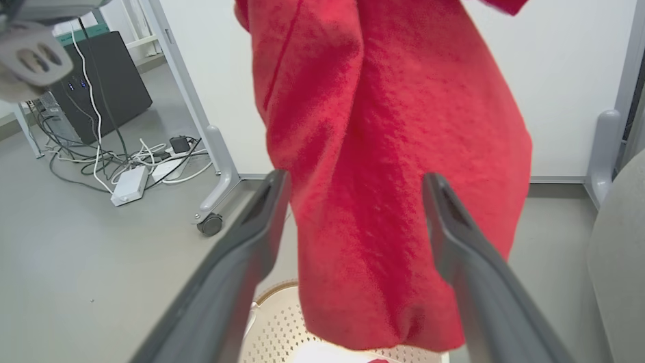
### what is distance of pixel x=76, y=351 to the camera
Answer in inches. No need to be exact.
29 inches.

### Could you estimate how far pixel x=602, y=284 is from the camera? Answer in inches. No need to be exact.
16 inches.

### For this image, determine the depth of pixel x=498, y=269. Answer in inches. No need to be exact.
3 inches.

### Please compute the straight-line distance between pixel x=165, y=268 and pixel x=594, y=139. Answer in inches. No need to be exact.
41 inches.

